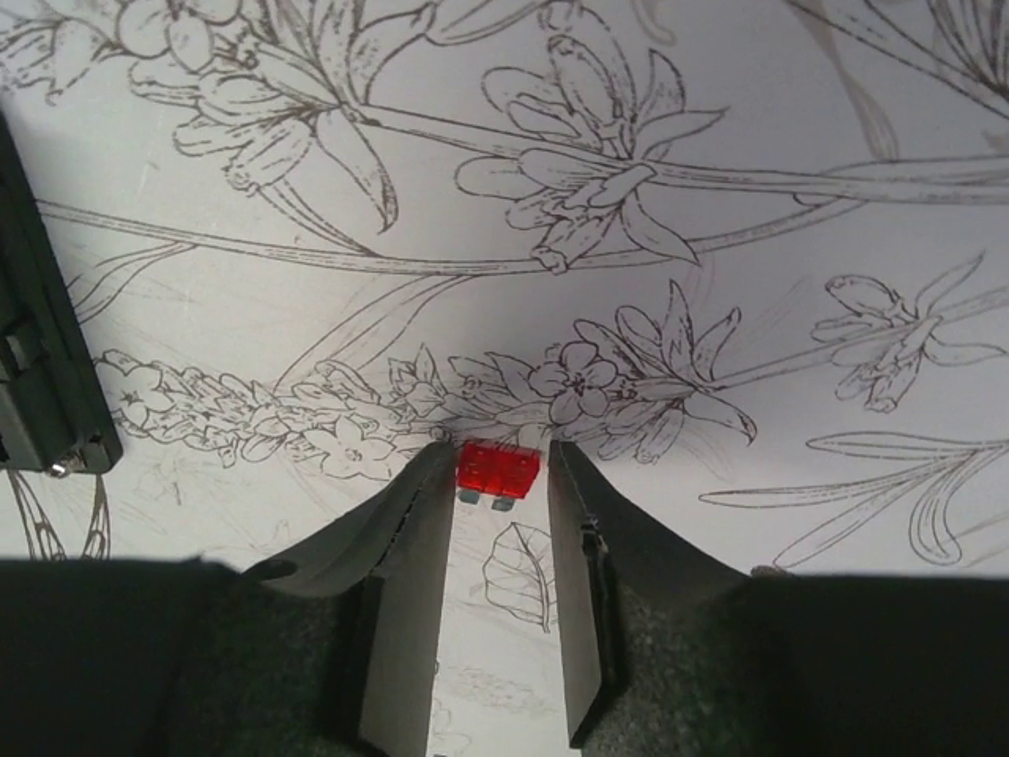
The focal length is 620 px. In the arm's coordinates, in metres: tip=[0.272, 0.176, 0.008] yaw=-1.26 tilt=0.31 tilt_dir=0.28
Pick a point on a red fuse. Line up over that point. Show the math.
Red fuse: pixel (495, 469)
Going straight down, the gripper lands at: (485, 457)
Error right in the image ≈ 0.002 m
Error up in the image ≈ -0.003 m
Image right, in the arm's axes = (cos(yaw), sin(yaw)) = (cos(-1.26), sin(-1.26)) = (0.306, -0.952)
Image up, in the arm's axes = (-sin(yaw), cos(yaw)) = (0.952, 0.306)
Move = error right × image right + error up × image up = 0.002 × (0.306, -0.952) + (-0.003) × (0.952, 0.306) = (-0.002, -0.003) m
New position = tip + move = (0.272, 0.176) + (-0.002, -0.003) = (0.270, 0.173) m
Length of the move = √((-0.002)² + (-0.003)²) = 0.004 m
Already lined up (within 0.02 m)? 0.004 < 0.02, so yes
